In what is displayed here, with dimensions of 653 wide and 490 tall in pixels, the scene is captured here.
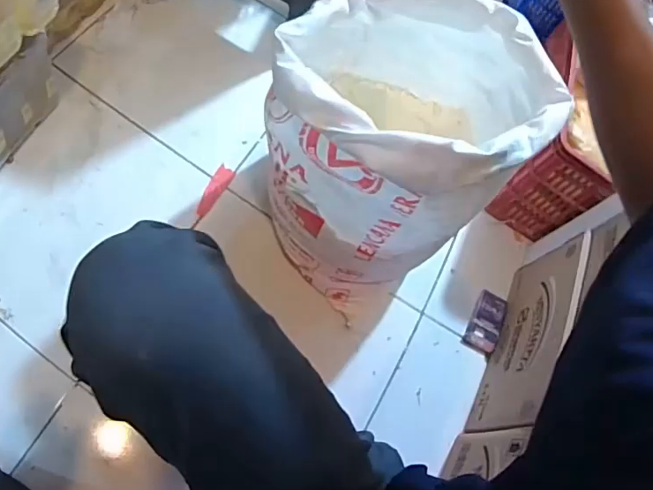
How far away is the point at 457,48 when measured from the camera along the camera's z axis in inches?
29.45

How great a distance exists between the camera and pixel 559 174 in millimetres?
895

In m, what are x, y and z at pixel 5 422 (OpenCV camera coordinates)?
(-0.444, 0.277, 0.649)

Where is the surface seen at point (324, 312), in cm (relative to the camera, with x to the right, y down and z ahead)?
(-0.3, 10.7, 85.3)

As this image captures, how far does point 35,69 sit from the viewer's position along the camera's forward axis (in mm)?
682

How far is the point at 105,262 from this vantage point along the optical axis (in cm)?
31.7

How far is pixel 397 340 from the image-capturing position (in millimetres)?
900

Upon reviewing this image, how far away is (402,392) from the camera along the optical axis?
86.7 cm

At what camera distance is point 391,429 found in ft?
2.73

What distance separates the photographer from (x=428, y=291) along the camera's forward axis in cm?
94.8

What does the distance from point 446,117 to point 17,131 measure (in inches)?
27.09

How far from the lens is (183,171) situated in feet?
2.87

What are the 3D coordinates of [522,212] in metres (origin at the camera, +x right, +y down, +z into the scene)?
(0.381, -0.051, 1.008)
